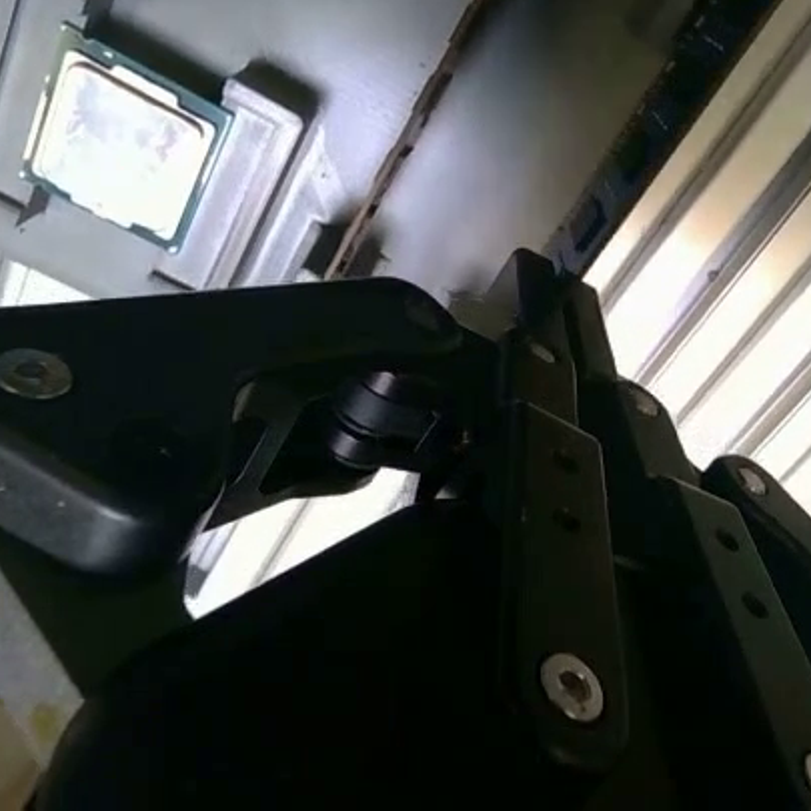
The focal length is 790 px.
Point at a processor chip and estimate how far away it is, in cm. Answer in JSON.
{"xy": [123, 145], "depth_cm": 16.9}
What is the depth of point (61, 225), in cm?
18.7
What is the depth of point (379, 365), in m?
0.100
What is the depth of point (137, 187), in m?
0.173
